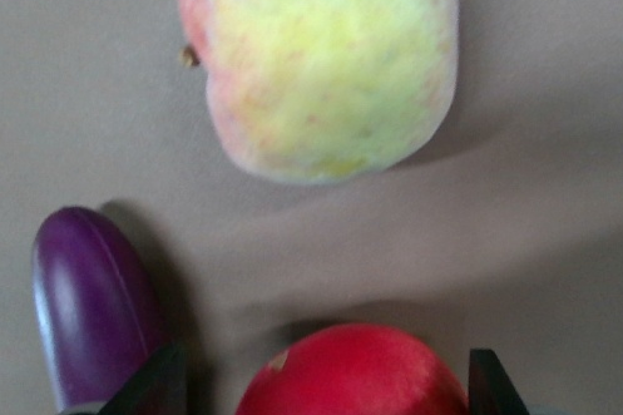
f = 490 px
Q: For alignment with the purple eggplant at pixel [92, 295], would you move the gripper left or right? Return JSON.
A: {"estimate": "left"}
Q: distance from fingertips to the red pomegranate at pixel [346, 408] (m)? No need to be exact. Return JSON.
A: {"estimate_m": 0.03}
